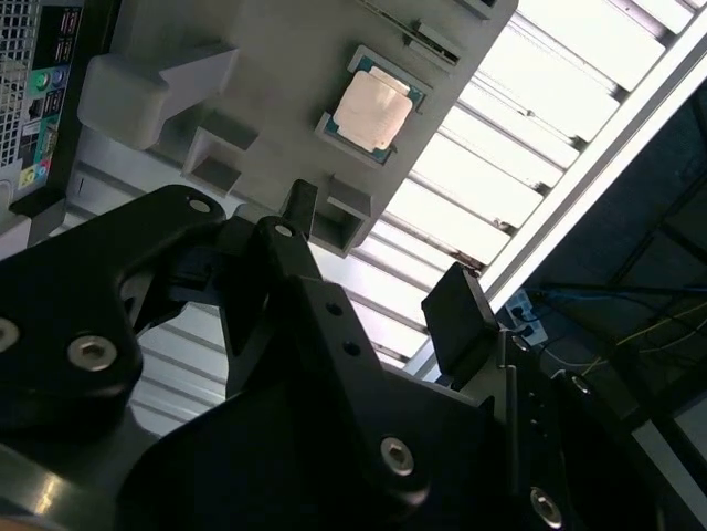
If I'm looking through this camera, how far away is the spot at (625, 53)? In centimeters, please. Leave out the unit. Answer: 28.7
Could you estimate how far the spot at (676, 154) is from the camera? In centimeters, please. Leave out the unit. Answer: 111.8
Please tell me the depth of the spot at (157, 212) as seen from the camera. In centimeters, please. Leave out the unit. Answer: 9.5
